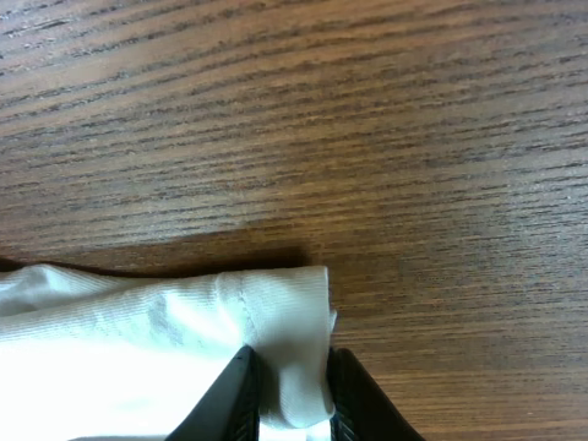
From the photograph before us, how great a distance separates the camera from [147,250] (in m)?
0.096

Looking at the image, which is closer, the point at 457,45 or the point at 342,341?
the point at 457,45

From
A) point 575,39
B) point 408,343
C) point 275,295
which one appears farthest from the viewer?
point 408,343

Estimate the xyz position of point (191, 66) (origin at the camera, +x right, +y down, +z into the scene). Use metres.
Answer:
(-0.018, -0.028, 0.072)

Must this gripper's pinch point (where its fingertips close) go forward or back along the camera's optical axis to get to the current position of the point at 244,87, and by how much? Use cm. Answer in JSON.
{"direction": "back", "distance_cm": 2.1}

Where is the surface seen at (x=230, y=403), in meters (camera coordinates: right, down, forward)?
(-0.010, 0.030, 0.066)

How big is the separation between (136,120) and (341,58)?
41 millimetres

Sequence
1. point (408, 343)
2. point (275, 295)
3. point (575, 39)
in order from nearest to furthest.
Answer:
point (575, 39), point (275, 295), point (408, 343)

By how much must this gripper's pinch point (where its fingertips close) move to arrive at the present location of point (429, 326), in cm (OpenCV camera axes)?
(3.4, -0.7, 0.9)

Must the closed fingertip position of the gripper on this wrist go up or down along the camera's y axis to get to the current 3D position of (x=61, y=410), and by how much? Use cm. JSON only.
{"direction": "down", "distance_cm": 2.6}

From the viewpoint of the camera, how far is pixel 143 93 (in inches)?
2.96

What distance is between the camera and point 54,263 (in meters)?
0.100

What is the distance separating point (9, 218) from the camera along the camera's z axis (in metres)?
0.093

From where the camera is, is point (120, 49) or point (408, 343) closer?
point (120, 49)

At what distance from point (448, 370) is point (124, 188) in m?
0.100

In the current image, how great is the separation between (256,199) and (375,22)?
0.041m

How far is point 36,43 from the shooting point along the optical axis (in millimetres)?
71

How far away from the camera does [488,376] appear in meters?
0.114

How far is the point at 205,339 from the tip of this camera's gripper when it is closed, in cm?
2.4

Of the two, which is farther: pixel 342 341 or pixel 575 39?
pixel 342 341

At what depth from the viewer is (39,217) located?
92 mm

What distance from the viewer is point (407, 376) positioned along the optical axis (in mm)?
116

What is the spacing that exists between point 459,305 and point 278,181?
5.6cm

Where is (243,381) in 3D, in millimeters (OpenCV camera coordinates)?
(-9, 30, 74)

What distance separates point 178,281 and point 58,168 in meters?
0.036

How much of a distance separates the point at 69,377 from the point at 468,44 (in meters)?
0.129

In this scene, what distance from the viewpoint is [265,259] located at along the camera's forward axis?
0.312ft
